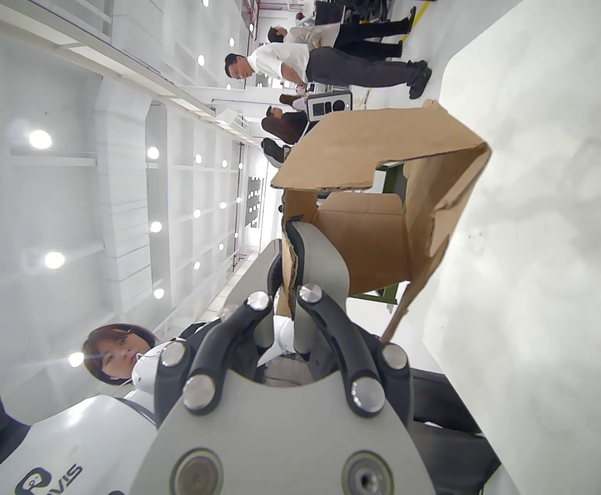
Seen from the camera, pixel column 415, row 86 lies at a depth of 169.2 centimetres.
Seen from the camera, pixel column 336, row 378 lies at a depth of 6.1 centimetres.
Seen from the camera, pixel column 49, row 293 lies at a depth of 327.0 centimetres.
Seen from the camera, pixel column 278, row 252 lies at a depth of 10.9 centimetres.
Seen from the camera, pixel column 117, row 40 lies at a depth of 349.0 centimetres.
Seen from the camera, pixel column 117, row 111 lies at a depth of 394.7 centimetres.
